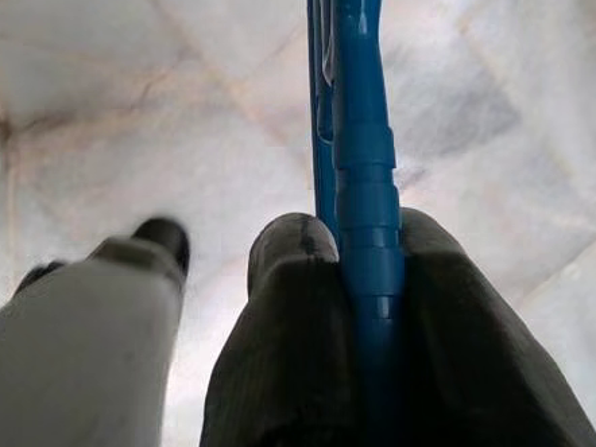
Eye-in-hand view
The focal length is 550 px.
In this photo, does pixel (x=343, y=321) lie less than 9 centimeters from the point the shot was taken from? Yes.
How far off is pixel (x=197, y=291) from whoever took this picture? Approximately 60.5 centimeters.
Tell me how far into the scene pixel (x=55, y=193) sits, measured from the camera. Approximately 56.6 centimeters.
